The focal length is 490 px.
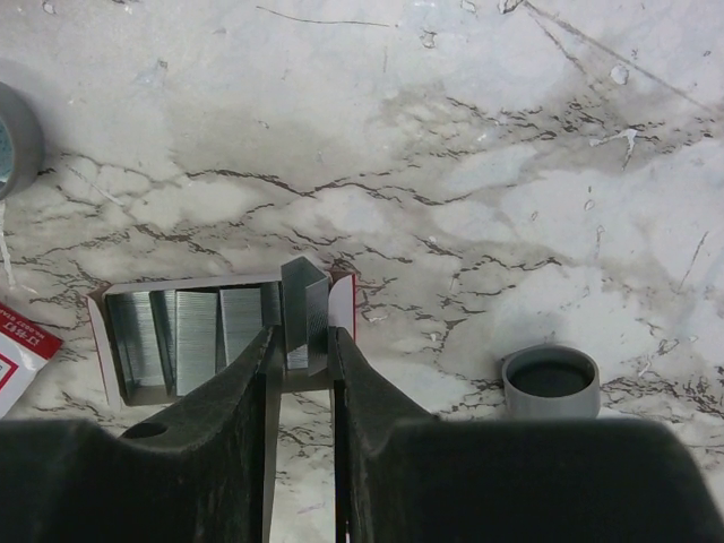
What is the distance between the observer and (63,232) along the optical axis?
13.7 cm

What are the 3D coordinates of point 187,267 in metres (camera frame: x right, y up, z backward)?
(-0.054, 0.001, -0.148)

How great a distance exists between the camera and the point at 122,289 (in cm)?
14.3

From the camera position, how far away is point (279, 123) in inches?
5.44

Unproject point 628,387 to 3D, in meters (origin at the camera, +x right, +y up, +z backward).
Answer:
(0.102, -0.045, -0.195)

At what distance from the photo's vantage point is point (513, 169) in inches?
6.14

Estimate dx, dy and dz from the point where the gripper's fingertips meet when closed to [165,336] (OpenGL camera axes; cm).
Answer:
(-4.6, -0.1, -0.2)

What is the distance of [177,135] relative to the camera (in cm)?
13.4

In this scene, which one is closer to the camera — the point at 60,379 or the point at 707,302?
the point at 60,379

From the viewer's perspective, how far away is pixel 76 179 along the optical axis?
13.3 centimetres

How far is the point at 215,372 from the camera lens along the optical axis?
0.156 metres

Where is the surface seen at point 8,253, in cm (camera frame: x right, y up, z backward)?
(-10.4, 0.5, -13.6)

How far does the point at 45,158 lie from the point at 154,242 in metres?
0.037

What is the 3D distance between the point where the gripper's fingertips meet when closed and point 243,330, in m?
0.021

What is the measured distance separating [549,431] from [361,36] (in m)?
0.126

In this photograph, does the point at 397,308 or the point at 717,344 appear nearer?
the point at 397,308

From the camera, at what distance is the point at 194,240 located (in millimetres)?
145

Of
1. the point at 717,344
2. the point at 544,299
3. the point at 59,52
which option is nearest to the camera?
the point at 59,52

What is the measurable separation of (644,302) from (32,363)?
0.204 meters

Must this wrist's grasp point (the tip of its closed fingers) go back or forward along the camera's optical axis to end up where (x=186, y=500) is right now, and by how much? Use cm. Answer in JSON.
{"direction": "back", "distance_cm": 9.8}

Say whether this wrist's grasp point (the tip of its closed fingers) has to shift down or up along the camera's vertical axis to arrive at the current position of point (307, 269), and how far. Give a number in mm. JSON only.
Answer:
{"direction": "up", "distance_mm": 20}

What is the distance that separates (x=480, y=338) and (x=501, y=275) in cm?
2.4

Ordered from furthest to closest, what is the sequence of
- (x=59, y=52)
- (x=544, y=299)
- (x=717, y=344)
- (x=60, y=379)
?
(x=717, y=344) → (x=544, y=299) → (x=60, y=379) → (x=59, y=52)

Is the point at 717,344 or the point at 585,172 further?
the point at 717,344

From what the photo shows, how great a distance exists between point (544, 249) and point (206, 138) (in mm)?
113

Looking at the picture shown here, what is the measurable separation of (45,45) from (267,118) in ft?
0.196

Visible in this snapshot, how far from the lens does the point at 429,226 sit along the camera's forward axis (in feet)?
0.516
